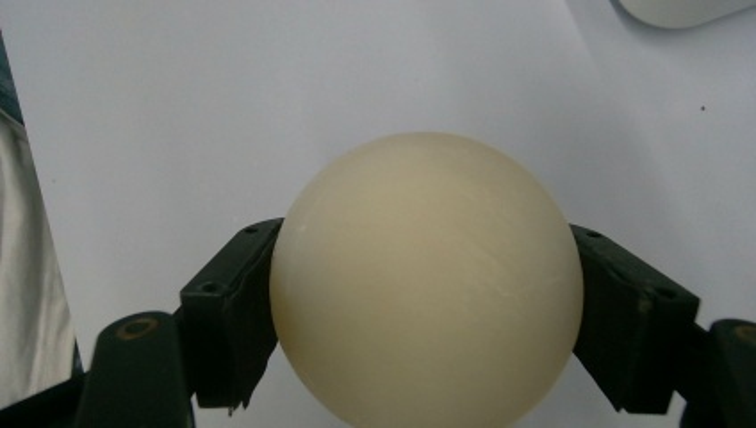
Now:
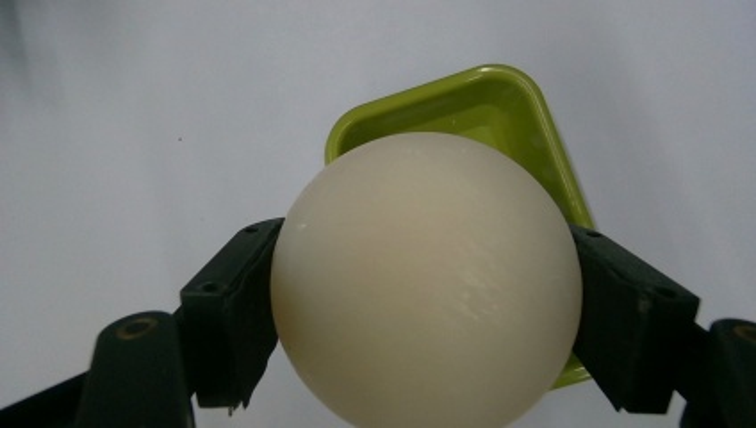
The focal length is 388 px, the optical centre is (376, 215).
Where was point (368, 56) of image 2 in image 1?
out of view
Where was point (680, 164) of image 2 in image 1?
out of view
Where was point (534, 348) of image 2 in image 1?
moved
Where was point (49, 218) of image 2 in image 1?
out of view
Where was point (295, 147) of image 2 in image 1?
out of view
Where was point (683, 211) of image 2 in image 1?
out of view
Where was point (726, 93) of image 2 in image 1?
out of view
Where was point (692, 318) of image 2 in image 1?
on the gripper
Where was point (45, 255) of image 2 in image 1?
out of view
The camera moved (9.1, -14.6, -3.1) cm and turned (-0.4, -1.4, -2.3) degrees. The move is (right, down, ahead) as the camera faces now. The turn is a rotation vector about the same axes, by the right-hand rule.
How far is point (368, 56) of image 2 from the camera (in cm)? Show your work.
Match in image 1: out of view, so can't triangulate
Estimated depth ≈ 20.1 cm
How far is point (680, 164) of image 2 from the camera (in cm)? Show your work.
Match in image 1: out of view, so can't triangulate
Estimated depth ≈ 17.7 cm
